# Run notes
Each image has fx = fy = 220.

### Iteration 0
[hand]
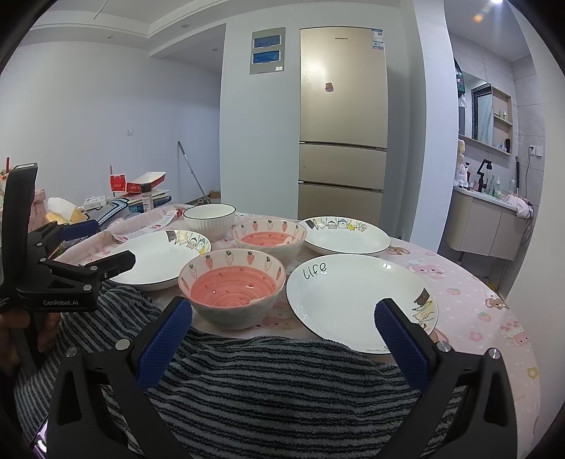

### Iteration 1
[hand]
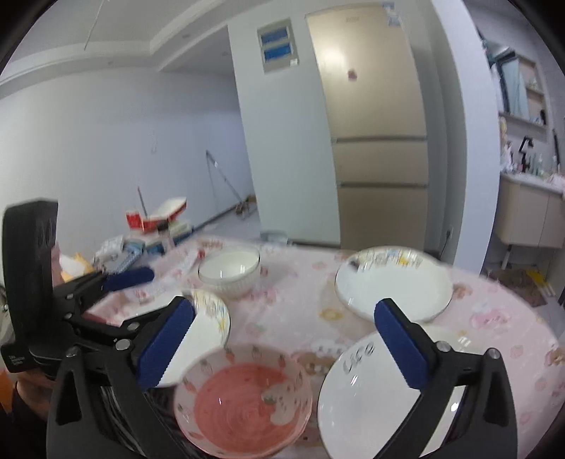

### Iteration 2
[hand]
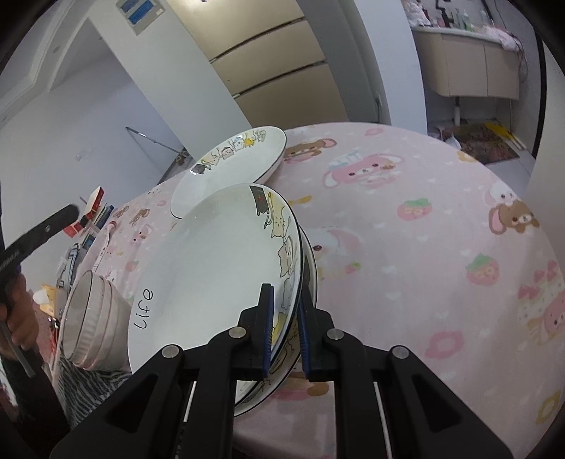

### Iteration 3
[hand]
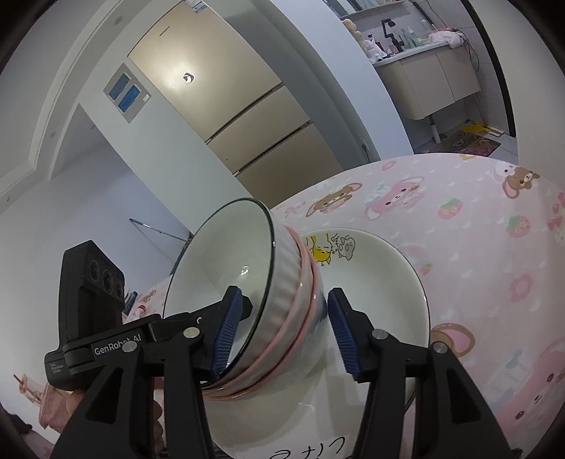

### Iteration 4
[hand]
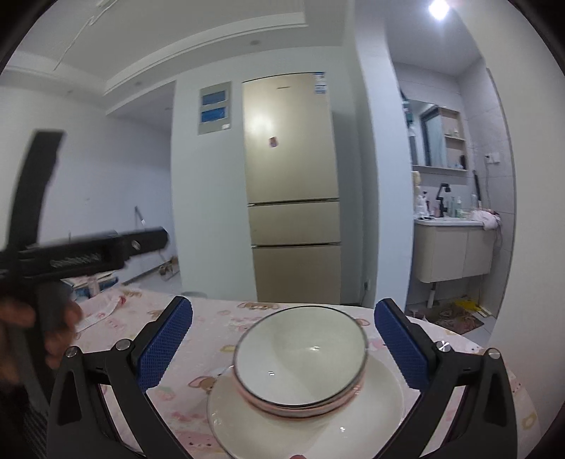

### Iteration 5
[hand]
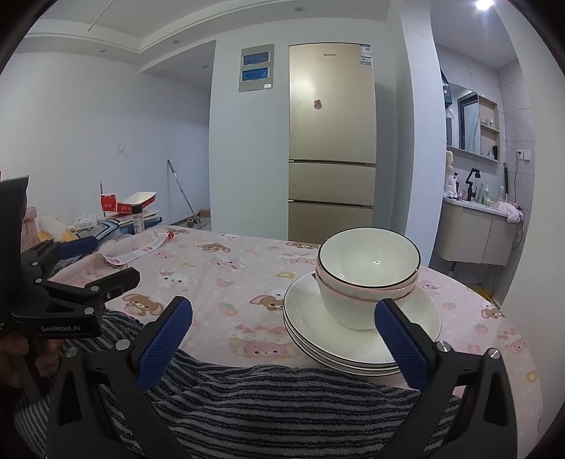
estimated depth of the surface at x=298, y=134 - 1.19 meters
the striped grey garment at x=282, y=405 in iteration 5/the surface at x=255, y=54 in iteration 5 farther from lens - The surface at x=255, y=54 in iteration 5
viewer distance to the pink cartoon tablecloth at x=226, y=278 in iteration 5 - 0.39 meters
